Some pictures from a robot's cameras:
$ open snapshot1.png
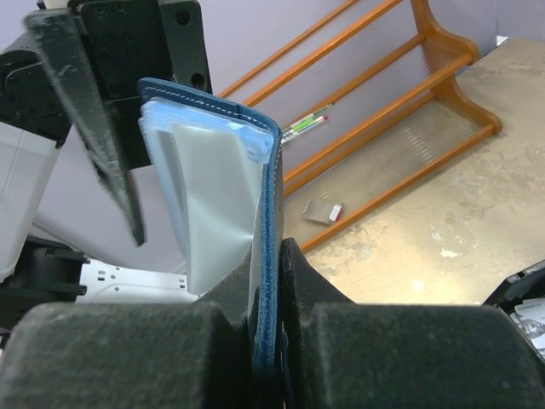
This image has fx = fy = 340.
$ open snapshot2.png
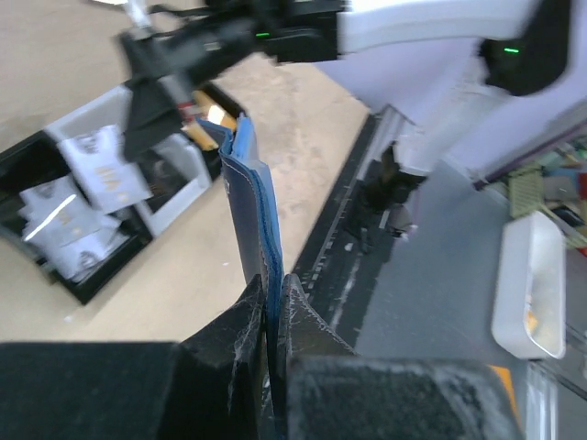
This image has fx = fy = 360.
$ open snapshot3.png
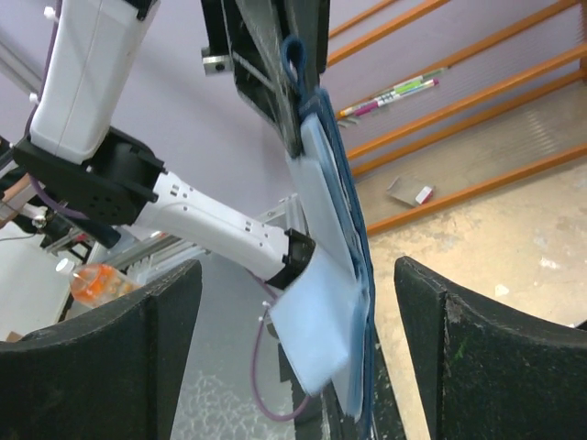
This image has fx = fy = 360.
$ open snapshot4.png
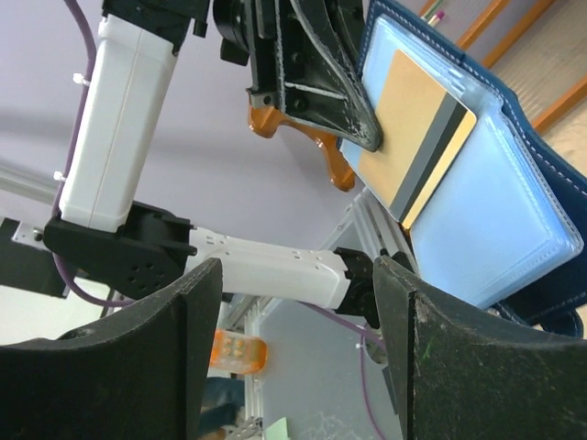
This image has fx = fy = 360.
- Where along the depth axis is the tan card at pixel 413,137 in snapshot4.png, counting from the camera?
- about 17.4 cm
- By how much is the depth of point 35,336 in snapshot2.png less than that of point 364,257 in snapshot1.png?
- 18.8 cm
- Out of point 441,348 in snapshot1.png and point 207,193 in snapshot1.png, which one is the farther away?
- point 207,193 in snapshot1.png
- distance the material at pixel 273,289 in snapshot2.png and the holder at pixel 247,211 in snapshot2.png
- about 3.6 cm
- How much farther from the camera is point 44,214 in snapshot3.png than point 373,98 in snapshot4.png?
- 121.8 cm
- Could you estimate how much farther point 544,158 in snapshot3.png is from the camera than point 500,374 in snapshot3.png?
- about 47.0 cm
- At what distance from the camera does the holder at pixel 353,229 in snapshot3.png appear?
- about 14.5 cm
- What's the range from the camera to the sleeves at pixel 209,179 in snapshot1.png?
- about 13.6 cm
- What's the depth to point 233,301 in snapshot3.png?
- about 71.9 cm
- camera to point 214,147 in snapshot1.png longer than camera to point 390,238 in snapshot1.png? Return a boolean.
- false
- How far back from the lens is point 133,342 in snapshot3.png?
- about 8.9 cm
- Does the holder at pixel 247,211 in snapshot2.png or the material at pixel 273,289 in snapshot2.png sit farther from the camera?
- the holder
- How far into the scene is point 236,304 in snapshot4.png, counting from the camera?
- about 118.3 cm
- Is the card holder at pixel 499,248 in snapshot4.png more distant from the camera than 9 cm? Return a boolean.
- true
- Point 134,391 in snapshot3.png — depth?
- about 8.9 cm
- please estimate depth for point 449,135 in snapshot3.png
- about 69.6 cm
